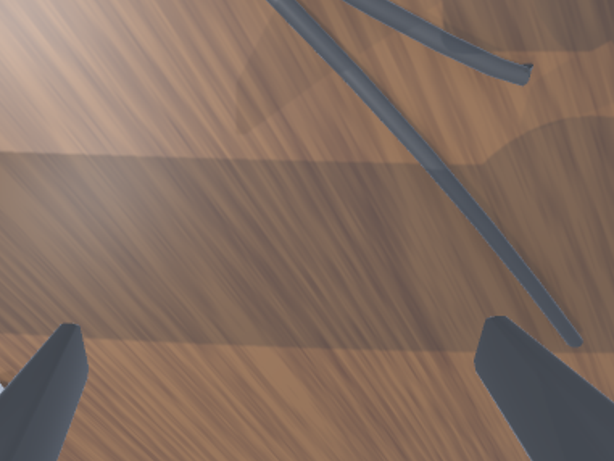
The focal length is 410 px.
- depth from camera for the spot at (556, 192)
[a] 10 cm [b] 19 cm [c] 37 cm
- [b] 19 cm
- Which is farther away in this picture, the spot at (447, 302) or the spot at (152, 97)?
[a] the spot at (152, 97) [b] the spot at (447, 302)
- [b] the spot at (447, 302)
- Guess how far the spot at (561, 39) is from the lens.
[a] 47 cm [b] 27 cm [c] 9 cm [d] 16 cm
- [d] 16 cm
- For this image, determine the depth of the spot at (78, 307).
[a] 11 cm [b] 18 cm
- [b] 18 cm
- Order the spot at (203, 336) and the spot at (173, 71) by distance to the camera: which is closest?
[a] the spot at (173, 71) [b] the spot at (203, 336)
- [a] the spot at (173, 71)
